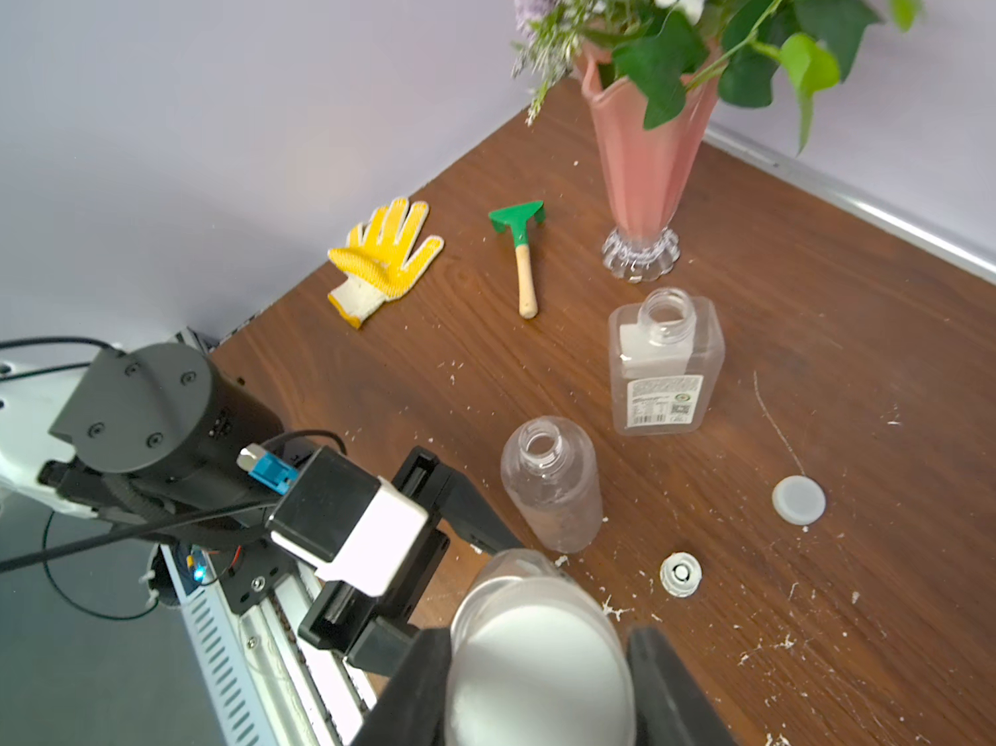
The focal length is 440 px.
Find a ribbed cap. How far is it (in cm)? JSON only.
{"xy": [681, 573], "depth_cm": 38.4}
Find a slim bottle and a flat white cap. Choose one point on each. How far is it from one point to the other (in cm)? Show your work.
Slim bottle: at (550, 491), depth: about 31.1 cm
Flat white cap: at (797, 500), depth: about 40.4 cm
Offset in the image plane: about 23.1 cm
Depth offset = 40.4 - 31.1 = 9.3 cm
Total distance = sqrt(offset in the image plane^2 + depth offset^2) = sqrt(23.1^2 + 9.3^2) = 24.9 cm
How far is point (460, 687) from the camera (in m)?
0.079
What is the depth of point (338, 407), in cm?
53.3
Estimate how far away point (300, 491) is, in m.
0.147
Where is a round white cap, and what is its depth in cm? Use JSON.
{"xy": [541, 686], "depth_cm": 7.9}
